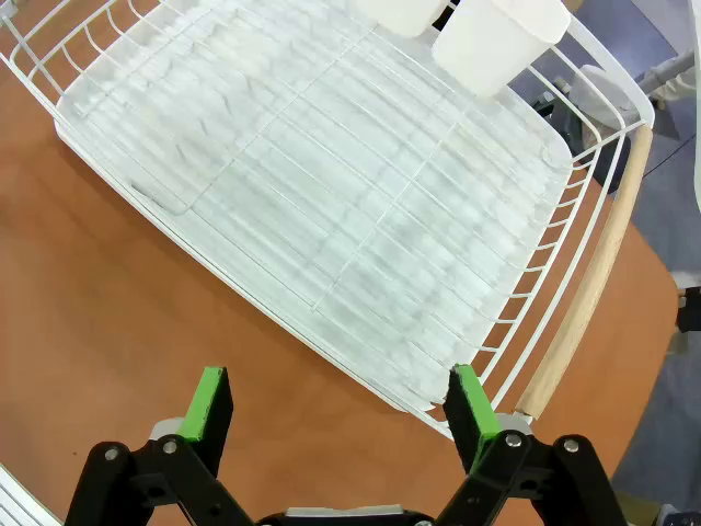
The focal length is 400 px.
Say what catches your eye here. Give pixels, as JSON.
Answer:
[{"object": "white wire rack", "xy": [329, 208]}]

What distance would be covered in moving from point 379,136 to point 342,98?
0.155ft

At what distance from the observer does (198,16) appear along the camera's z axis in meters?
0.306

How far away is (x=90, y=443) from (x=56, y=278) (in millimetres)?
136

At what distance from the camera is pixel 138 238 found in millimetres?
277

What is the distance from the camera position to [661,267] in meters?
0.375

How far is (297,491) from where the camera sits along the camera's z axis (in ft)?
0.906

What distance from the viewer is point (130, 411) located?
0.856 ft

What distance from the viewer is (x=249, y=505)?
10.53 inches

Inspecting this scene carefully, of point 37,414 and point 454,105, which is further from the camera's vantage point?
point 454,105

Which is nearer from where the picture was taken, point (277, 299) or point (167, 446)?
point (167, 446)

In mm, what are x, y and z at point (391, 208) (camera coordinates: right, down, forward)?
(32, -50, 316)

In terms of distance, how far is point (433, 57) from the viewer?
343 mm

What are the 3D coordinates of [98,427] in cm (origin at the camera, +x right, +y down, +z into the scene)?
(-20.1, 12.4, 25.3)

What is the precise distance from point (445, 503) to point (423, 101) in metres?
0.357

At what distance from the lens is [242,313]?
28.6cm

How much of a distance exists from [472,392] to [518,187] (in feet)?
0.883

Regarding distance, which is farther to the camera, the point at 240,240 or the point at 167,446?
the point at 240,240
